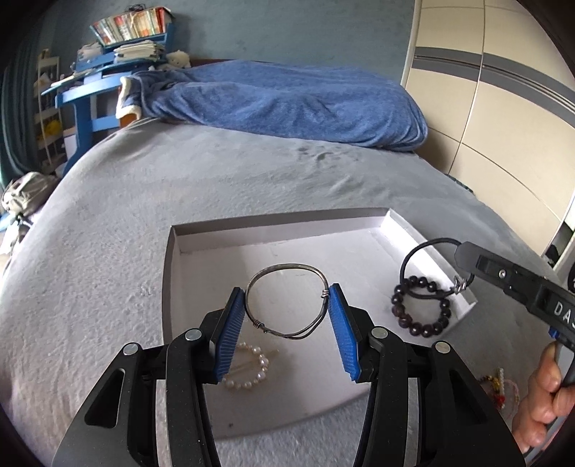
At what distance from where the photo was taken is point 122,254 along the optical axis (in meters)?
0.201

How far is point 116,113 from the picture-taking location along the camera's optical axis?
0.568m

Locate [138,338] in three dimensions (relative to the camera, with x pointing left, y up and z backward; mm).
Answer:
(123, -83, -139)

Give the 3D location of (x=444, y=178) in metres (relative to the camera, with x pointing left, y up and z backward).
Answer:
(-0.639, 0.241, -0.719)

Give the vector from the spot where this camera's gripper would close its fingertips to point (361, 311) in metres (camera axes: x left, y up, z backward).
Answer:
(-0.034, 0.001, 0.037)

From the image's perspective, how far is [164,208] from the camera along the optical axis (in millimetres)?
284

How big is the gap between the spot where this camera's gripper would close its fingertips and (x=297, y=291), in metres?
0.081

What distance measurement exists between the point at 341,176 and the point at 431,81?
5.497 feet

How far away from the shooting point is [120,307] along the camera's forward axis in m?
0.154

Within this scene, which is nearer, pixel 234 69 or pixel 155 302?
pixel 155 302

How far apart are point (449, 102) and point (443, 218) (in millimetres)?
1413

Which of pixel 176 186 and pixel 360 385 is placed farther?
pixel 176 186

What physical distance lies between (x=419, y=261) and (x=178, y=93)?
3.061 feet

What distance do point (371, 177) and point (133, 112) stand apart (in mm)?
862

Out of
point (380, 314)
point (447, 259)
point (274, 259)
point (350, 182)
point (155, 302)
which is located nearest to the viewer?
point (155, 302)

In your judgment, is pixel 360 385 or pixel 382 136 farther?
pixel 382 136

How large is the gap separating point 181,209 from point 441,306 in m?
0.363

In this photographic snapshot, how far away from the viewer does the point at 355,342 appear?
74 millimetres

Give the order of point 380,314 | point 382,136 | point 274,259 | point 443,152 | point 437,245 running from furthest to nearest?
point 443,152 → point 382,136 → point 437,245 → point 274,259 → point 380,314

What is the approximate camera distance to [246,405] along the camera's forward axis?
0.387 feet

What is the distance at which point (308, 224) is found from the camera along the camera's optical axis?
0.265 meters

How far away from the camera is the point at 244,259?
23.0 cm

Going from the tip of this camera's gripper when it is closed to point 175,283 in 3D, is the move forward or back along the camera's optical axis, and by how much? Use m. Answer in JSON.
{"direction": "forward", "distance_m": 0.044}

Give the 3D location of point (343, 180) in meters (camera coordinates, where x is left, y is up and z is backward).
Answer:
(-0.123, 0.126, -0.465)

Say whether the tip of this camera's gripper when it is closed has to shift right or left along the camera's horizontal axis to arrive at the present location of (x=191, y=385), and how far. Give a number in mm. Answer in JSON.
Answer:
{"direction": "left", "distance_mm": 29}

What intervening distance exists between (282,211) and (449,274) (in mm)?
251

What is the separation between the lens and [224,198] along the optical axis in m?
0.329
